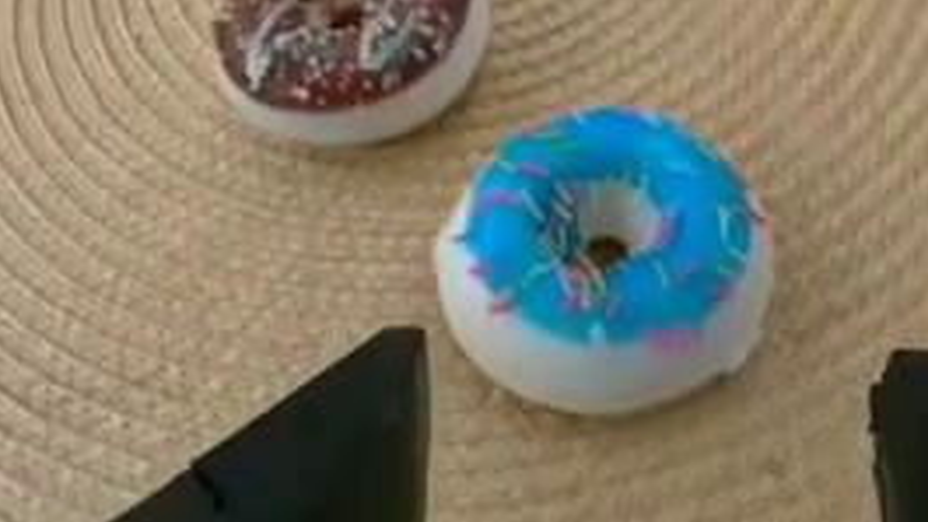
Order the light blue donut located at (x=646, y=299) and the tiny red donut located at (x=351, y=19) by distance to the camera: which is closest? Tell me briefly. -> It's the light blue donut.
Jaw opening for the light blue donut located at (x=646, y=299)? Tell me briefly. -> Roughly 42 millimetres.
